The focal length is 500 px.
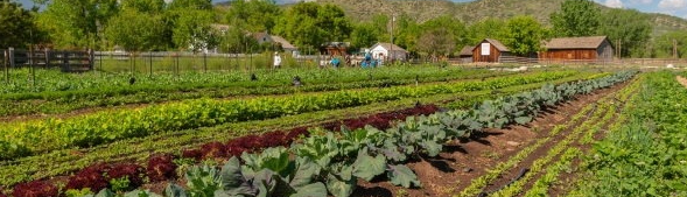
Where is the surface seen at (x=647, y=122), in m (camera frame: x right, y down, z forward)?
(7.01, 0.56, 11.62)

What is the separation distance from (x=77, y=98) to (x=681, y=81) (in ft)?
114

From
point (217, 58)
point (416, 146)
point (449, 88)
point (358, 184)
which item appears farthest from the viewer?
point (217, 58)

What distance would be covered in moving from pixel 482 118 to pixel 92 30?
166 ft

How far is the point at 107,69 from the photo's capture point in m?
29.3

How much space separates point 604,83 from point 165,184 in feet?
77.3

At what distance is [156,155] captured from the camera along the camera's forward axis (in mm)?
7824

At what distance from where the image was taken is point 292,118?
12.5 metres

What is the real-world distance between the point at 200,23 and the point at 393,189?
5284 centimetres

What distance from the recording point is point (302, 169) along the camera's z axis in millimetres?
4885

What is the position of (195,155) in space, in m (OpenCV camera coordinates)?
(-2.21, 0.85, 7.49)

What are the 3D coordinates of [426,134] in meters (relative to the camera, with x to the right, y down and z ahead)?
(1.22, 0.53, 7.42)

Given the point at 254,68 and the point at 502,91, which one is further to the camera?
the point at 254,68

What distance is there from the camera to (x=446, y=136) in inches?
313

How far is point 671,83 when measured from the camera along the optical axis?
2332 centimetres

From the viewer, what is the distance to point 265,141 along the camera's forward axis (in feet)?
27.6

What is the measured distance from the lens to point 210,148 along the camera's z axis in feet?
25.2

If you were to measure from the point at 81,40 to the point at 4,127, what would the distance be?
48517 millimetres

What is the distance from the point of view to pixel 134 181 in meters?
6.34

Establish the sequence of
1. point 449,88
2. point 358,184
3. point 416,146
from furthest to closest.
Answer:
point 449,88 → point 416,146 → point 358,184

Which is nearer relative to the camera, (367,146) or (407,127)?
(367,146)

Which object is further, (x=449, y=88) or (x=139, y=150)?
(x=449, y=88)

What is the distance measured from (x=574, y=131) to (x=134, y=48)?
4464 centimetres
